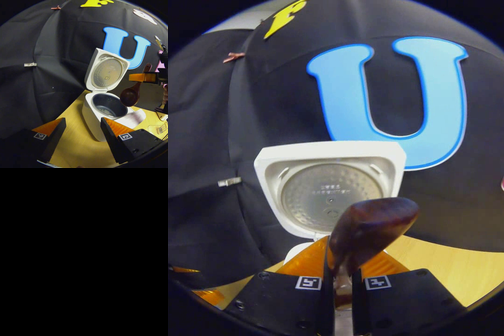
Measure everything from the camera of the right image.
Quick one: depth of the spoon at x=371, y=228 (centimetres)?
Approx. 5.5 cm

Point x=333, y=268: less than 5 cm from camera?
Nope

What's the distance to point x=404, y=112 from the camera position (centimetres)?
Approx. 20.4 cm

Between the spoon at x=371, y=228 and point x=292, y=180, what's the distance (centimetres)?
Approx. 19.1 cm

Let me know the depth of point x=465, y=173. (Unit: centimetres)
Approx. 20.3 cm

